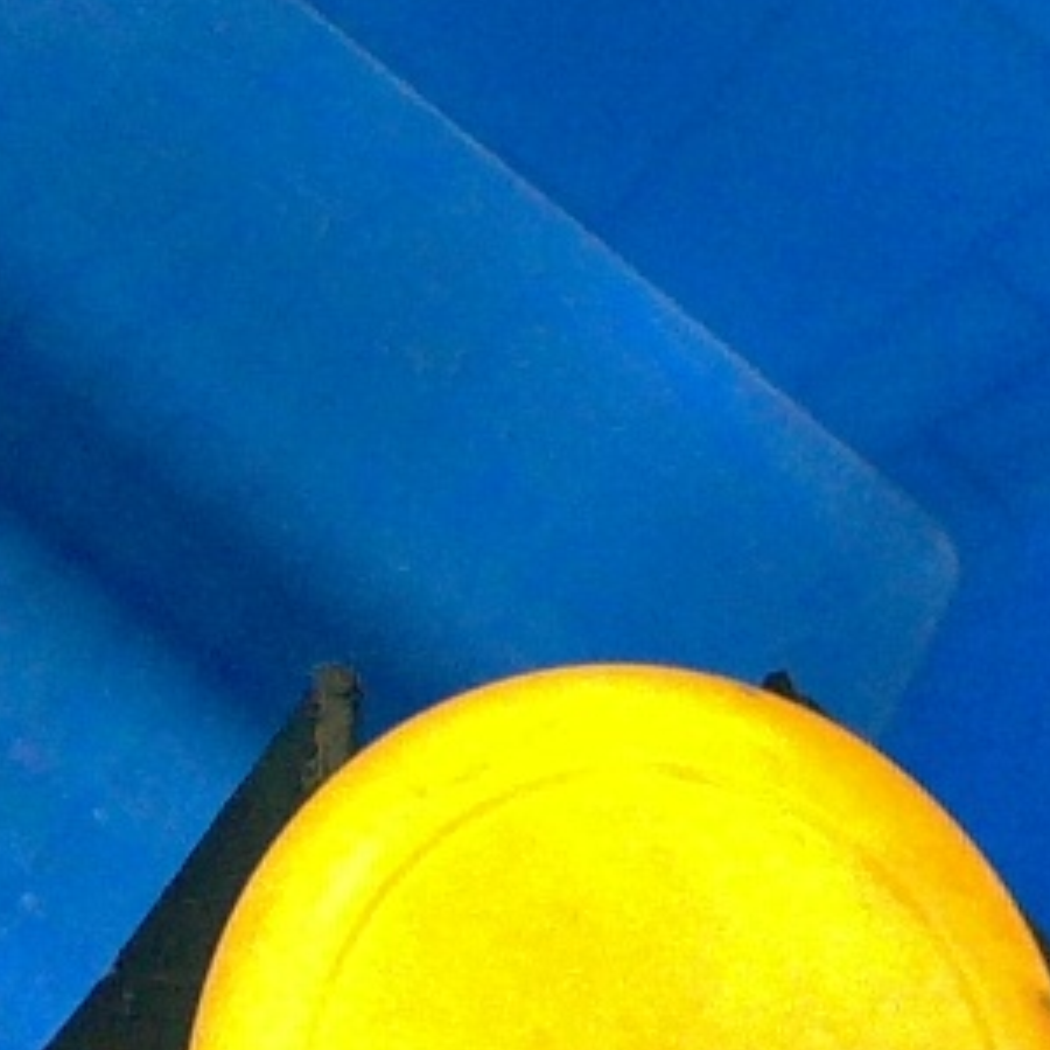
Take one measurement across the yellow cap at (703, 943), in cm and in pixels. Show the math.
Actual size ≈ 4.0 cm
Endpoints: (218, 943), (1037, 943)
Apparent size = 1037 - 218 = 819 px
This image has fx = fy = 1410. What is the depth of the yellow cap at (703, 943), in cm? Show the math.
Distance = focal length × actual size / apparent size = 1410 × 4.0 / 819 = 6.9 cm
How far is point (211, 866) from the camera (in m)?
0.072
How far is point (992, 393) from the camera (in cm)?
31.9
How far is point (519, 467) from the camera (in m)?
0.339
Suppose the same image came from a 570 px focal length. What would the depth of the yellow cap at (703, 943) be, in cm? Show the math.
Distance = focal length × actual size / apparent size = 570 × 4.0 / 819 = 2.8 cm
